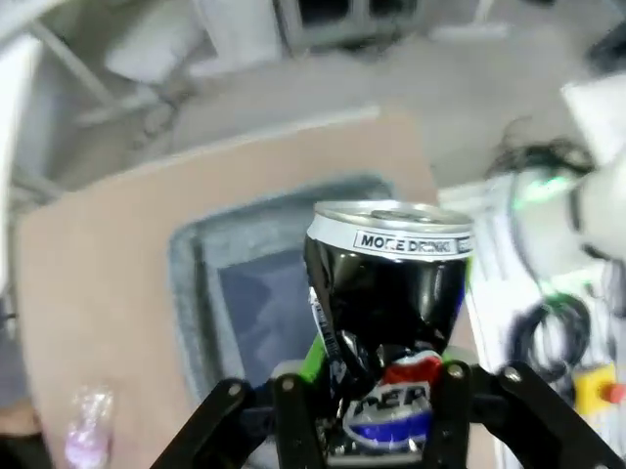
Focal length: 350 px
camera depth of the black can @ x=391, y=294: 0.105 m
the spot at pixel x=111, y=365 / the black can @ x=391, y=294 distance: 0.401 m
camera-to-spot at pixel x=308, y=68 distance: 1.234 m
range the spot at pixel x=92, y=197 to the spot at pixel x=592, y=50: 2.139 m
camera-to-spot at pixel x=92, y=197 distance: 0.415 m
